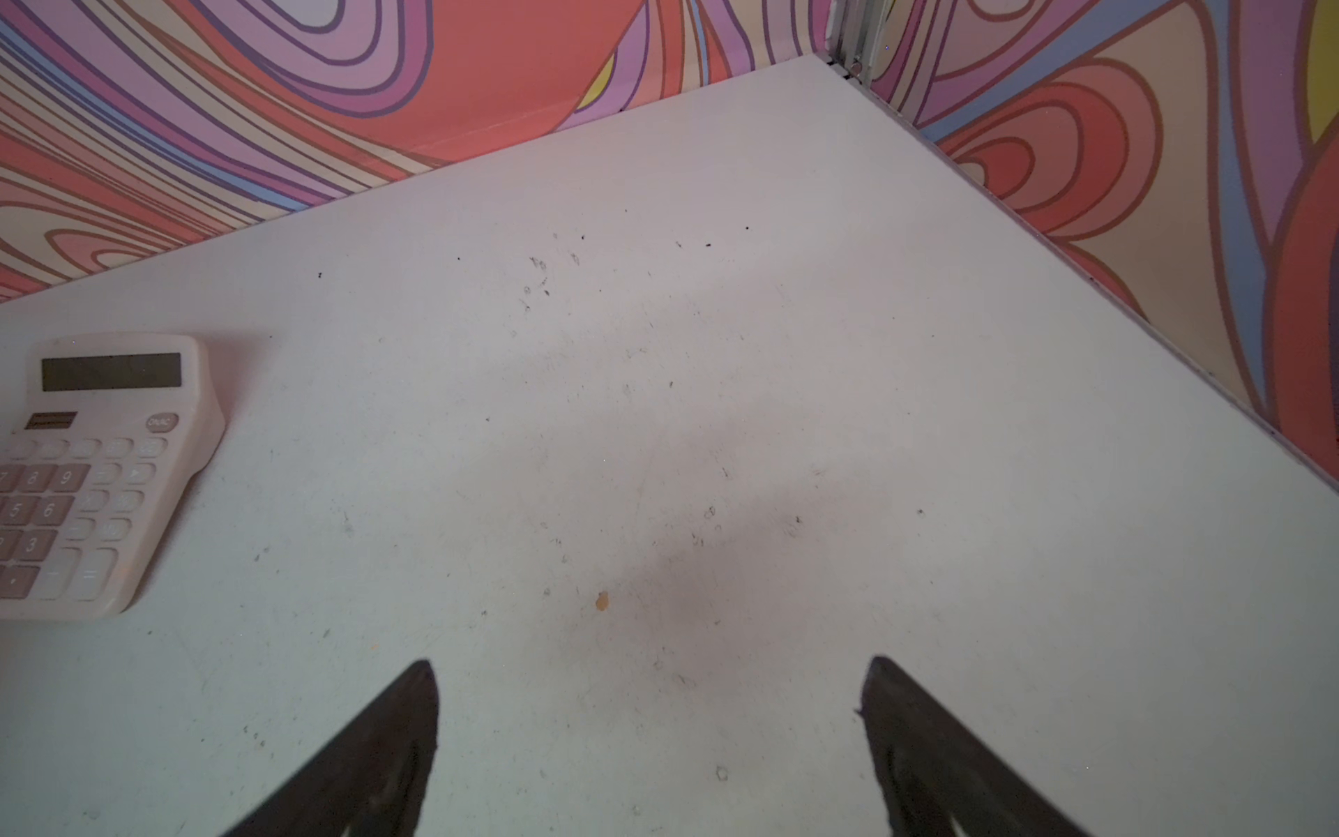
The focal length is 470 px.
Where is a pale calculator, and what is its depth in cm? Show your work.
Pixel: (114, 437)
Endpoints: (112, 333), (112, 614)
Apparent size = 614 - 333 = 281 px
Physical size ≈ 15.7 cm
Distance = focal length · physical size / apparent size = 470 · 15.7 / 281 = 26.3 cm
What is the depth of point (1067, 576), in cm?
19.8
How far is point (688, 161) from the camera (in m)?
0.376
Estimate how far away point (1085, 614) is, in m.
0.190
